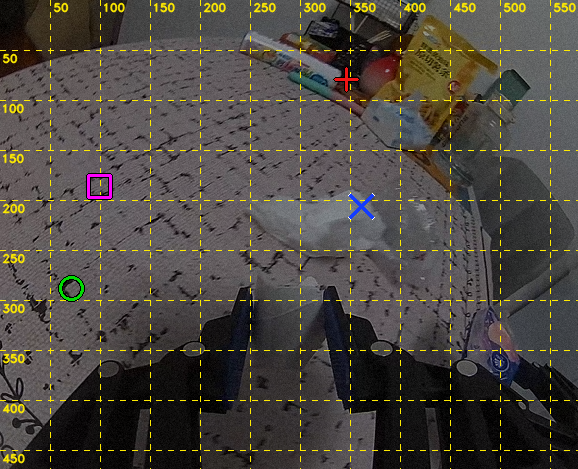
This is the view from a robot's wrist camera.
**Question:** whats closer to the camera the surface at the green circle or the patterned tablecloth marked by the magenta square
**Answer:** The surface at the green circle.

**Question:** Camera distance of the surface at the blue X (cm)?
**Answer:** 22.2 cm.

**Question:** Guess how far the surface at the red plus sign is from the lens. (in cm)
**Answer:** 69.1 cm.

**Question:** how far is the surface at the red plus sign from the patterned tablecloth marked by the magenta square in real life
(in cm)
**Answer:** 70.9 cm.

